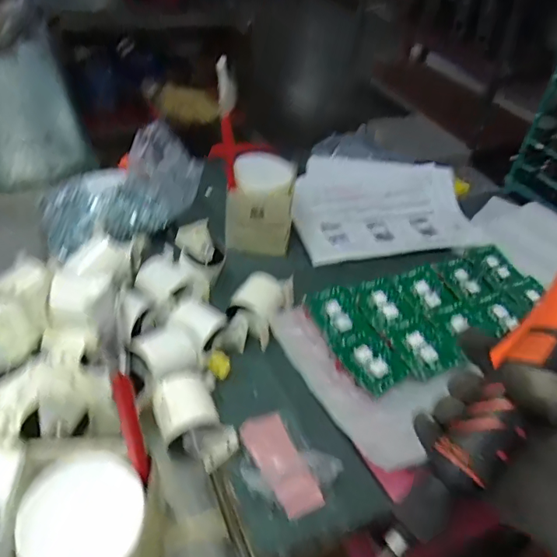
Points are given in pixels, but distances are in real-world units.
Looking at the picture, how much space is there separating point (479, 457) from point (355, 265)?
1.830ft

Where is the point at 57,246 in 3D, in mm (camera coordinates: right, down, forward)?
(-341, -50, 766)

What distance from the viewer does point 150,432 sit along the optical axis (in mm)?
523

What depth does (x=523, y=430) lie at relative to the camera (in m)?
0.314

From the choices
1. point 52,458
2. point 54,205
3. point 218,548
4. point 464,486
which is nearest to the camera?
point 464,486

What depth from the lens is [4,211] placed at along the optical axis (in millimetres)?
862

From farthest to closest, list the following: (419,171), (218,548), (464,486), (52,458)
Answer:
1. (419,171)
2. (218,548)
3. (52,458)
4. (464,486)

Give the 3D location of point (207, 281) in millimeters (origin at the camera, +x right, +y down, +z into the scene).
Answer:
(-98, 4, 683)

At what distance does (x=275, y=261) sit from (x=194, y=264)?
7.14 inches

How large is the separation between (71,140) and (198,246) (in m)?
0.687

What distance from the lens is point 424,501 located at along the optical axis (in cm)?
31.5

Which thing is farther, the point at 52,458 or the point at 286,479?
the point at 286,479

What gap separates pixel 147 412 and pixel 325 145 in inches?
35.82

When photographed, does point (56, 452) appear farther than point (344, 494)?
No

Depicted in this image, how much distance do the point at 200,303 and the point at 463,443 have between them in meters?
0.419

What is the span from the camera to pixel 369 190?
1.032 meters

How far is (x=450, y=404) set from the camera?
1.091ft

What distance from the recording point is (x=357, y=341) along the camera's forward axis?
2.018 ft

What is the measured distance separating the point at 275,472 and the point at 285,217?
1.330 ft

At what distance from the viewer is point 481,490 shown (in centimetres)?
30.7

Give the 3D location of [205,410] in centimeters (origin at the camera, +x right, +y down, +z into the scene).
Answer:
(-7.7, 14.0, 52.6)

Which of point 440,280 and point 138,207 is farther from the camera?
point 138,207

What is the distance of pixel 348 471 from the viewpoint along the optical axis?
52.1 centimetres
